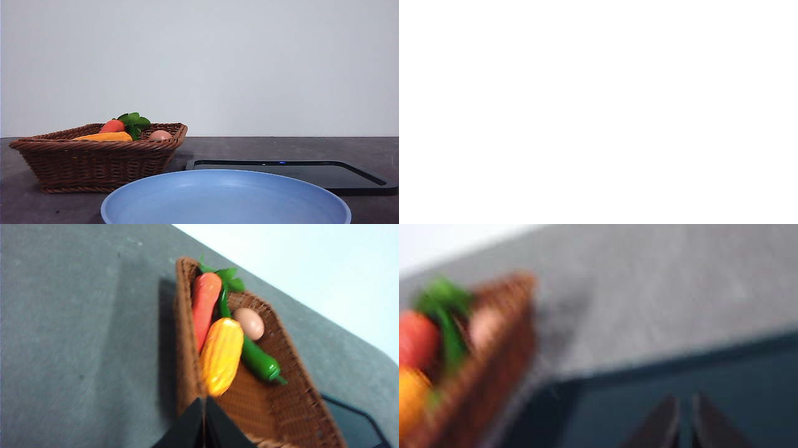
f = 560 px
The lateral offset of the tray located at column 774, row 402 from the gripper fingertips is 5.3 cm right.
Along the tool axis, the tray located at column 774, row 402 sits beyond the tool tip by 17.6 cm.
